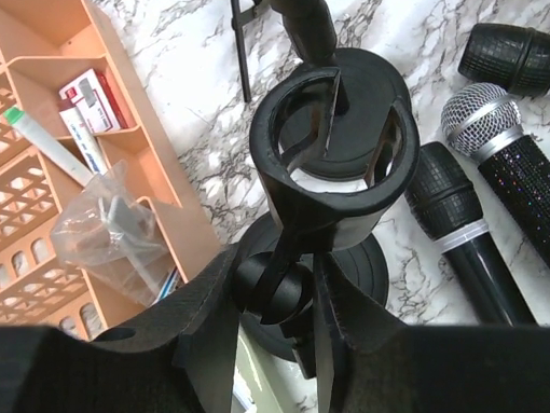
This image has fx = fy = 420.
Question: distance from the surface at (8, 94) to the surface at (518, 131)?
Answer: ~40.0 cm

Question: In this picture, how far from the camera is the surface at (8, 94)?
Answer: The camera is 36.6 cm from the surface at (8, 94).

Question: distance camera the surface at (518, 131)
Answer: 26.5 cm from the camera.

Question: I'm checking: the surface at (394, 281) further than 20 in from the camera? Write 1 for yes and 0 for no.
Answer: 0

